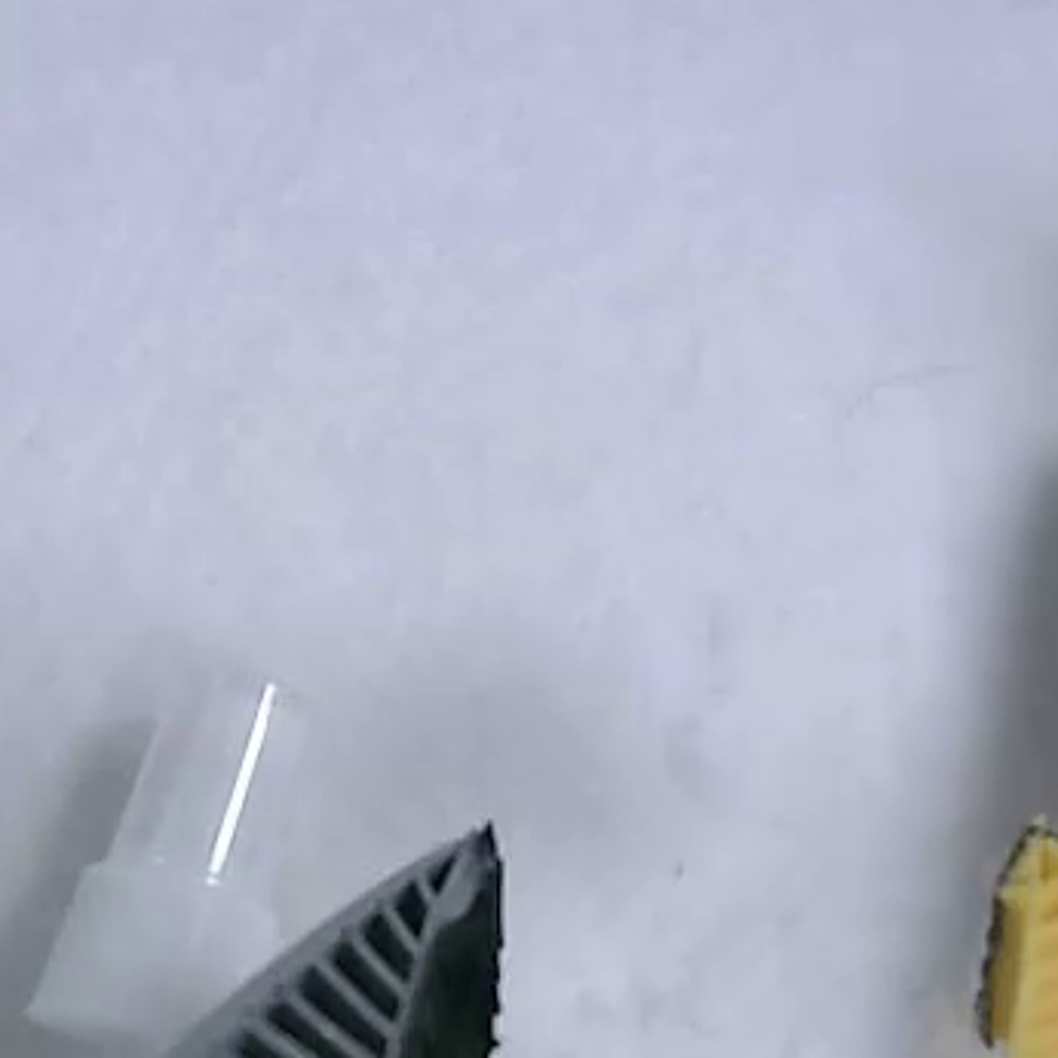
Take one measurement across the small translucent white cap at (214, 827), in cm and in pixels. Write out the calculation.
Physical span ≈ 4.6 cm
Edge pixels: (129, 1039), (273, 684)
Span in the image = √((273 − 129)² + (1039 − 684)²) = 383 px
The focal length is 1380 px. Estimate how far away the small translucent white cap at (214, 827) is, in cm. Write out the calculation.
Depth = focal length × physical span ÷ span in the image = 1380 × 4.6 ÷ 383 = 16.6 cm
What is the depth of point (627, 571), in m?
0.198
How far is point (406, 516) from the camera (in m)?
0.195
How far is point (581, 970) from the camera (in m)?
0.173
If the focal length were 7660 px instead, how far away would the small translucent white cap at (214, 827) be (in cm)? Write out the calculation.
Depth = focal length × physical span ÷ span in the image = 7660 × 4.6 ÷ 383 = 92.0 cm
